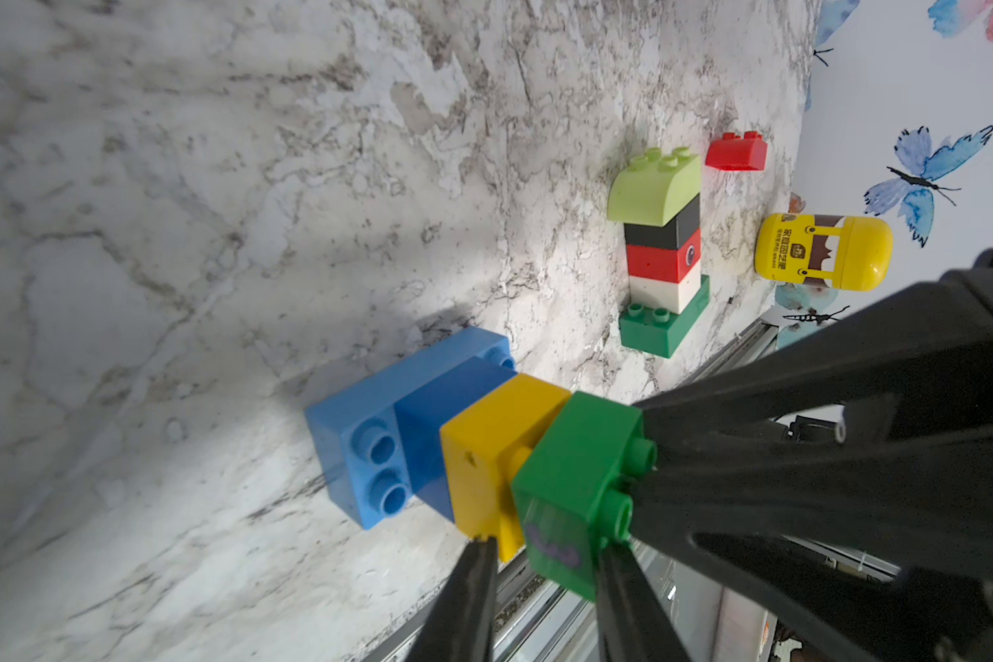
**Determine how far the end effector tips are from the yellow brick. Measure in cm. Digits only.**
2.7

